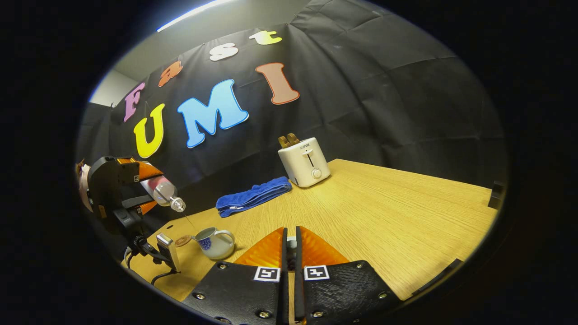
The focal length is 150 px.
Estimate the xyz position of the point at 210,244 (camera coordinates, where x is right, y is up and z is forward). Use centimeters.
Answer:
(-15.0, -16.7, 20.9)

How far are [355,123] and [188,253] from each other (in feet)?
2.831

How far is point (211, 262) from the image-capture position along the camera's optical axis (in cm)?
20.3

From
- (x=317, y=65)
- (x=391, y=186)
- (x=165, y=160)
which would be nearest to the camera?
(x=391, y=186)

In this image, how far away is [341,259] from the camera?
0.079 metres

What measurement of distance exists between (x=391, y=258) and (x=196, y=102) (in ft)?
3.131

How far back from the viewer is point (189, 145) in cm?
61.5

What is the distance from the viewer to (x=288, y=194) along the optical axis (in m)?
0.504

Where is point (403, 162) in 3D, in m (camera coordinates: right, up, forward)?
(0.481, 0.022, 0.475)

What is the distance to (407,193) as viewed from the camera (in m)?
0.209

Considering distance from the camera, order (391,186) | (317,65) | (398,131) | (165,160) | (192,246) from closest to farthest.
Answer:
(391,186)
(192,246)
(398,131)
(165,160)
(317,65)

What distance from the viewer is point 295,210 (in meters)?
0.356

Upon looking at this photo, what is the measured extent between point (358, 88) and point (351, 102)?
0.092m

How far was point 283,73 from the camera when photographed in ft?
2.226

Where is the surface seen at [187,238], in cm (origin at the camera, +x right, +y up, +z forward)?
(-34.9, -27.5, 34.5)

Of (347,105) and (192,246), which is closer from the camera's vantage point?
(192,246)

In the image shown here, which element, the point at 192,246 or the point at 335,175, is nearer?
the point at 192,246

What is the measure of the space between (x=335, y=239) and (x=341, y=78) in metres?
0.780

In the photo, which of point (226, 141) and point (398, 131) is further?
point (226, 141)

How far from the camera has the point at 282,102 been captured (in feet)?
2.267

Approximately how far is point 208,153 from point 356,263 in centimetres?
74.0

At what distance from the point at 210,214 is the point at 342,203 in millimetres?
588

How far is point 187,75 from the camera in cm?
57.2
